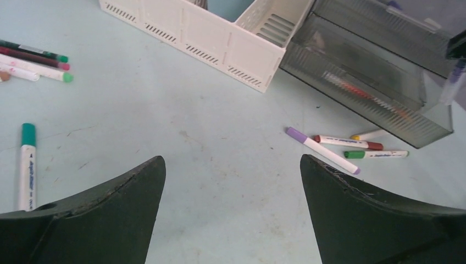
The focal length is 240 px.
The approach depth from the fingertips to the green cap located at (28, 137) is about 8 cm.
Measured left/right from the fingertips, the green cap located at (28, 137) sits 23 cm to the left.
